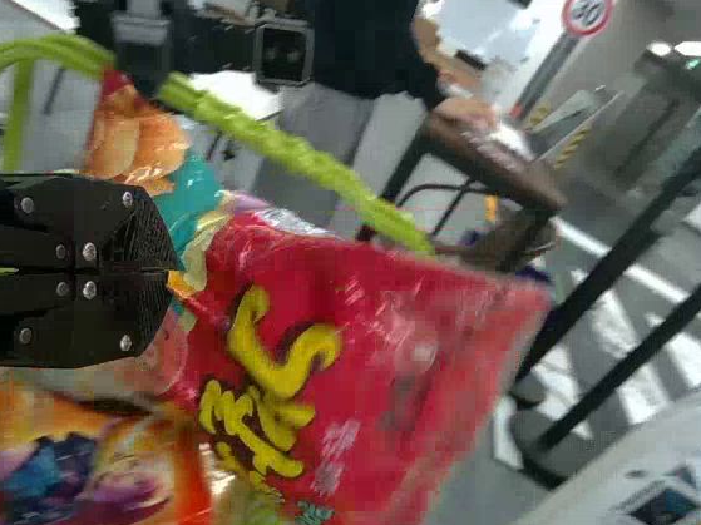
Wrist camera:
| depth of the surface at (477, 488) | 1.64 m |
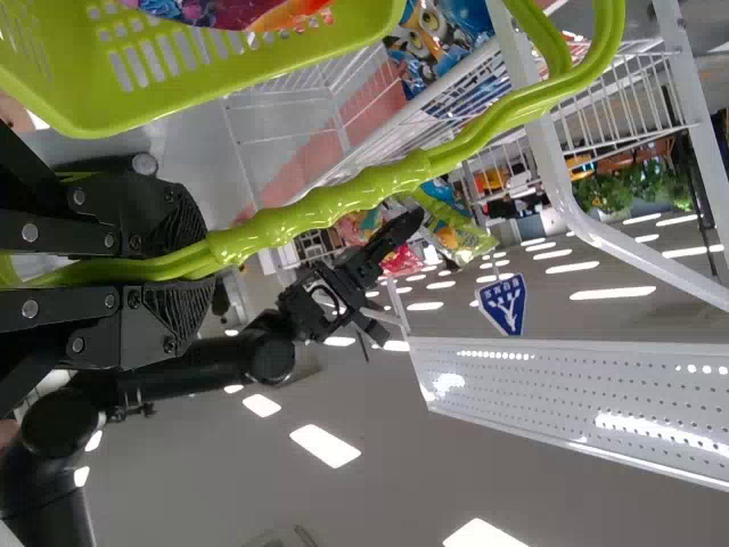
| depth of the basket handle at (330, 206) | 0.17 m |
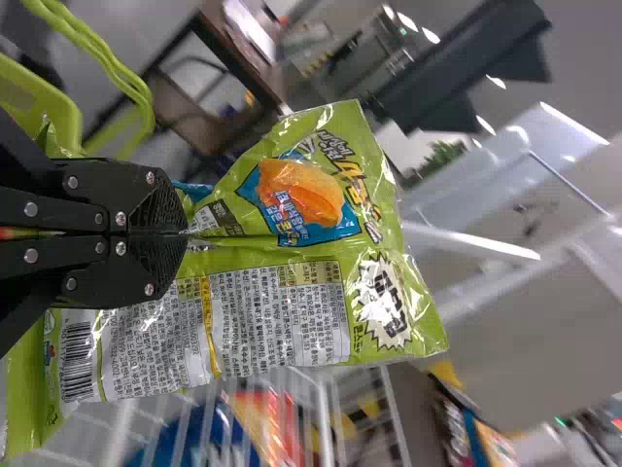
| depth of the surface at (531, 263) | 0.39 m |
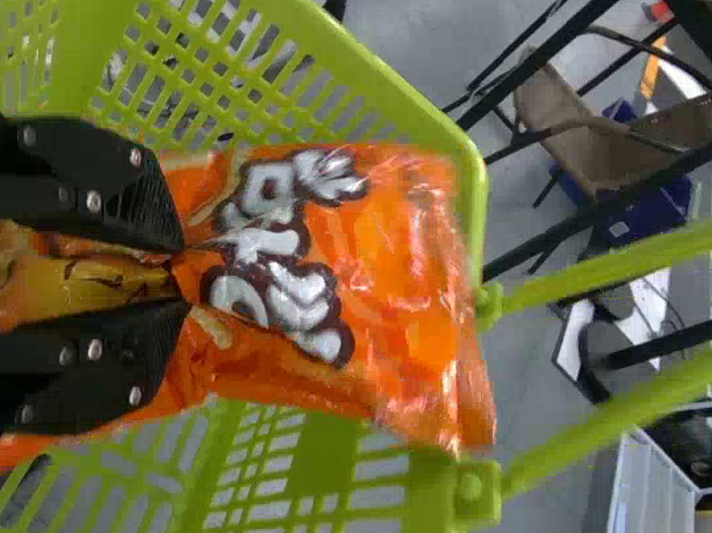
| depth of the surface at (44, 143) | 0.12 m |
